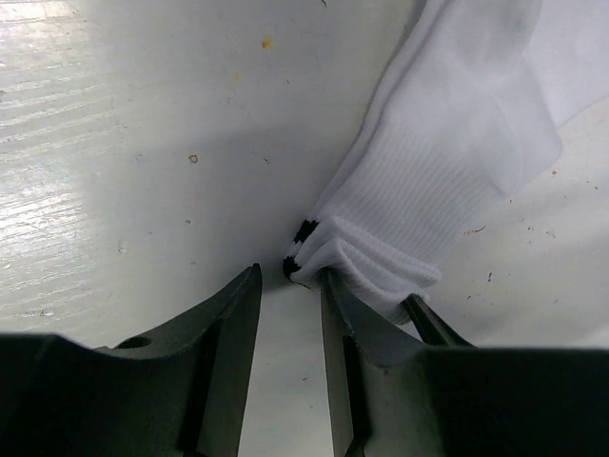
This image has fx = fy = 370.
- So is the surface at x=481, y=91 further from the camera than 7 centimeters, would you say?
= yes
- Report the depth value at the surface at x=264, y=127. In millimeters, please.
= 127
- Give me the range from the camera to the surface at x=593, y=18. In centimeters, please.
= 15.4
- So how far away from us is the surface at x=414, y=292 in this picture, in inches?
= 6.8
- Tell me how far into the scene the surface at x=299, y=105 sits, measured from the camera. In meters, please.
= 0.128
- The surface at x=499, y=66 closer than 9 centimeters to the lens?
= no
